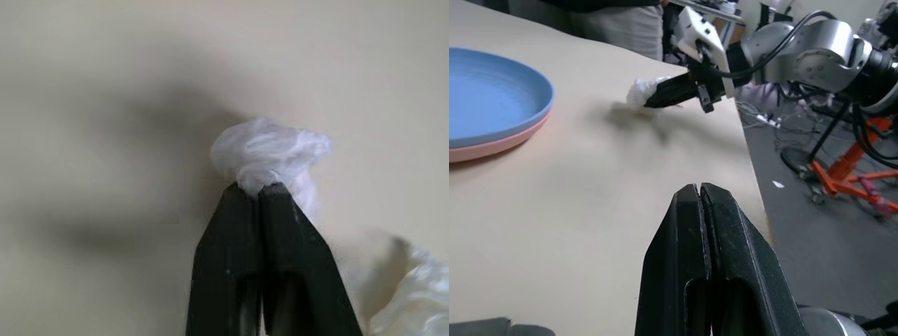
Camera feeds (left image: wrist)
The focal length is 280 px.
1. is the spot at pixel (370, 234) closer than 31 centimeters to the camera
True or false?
true
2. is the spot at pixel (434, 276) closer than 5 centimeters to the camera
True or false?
false
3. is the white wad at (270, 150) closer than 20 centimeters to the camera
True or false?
true
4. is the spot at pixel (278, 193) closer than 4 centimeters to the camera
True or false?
false
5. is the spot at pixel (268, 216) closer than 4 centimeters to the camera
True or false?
false
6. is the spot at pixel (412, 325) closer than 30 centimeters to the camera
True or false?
true
